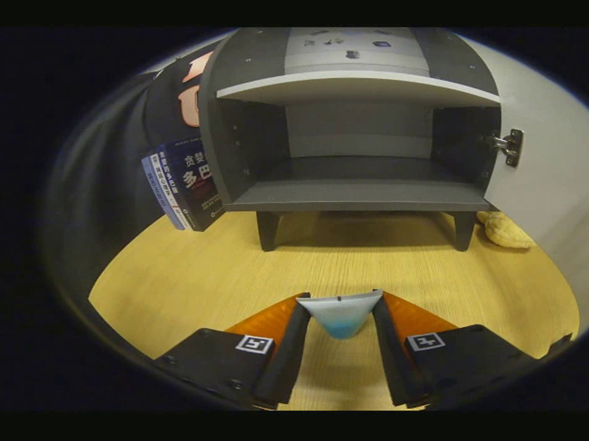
Q1. Give me the range from the camera to pixel (286, 139).
A1. 506 millimetres

Q2. ok so pixel (257, 175) and pixel (261, 339), which one is further away from the camera in this shot
A2. pixel (257, 175)

Q3. What depth would a depth sensor at the camera report for pixel (278, 330)?
A3. 101 millimetres

Q4. Which of these is closer to the viewer: pixel (260, 152) or pixel (439, 342)?
A4. pixel (439, 342)

Q5. Tell me the distance from the viewpoint to pixel (480, 141).
A5. 223 millimetres

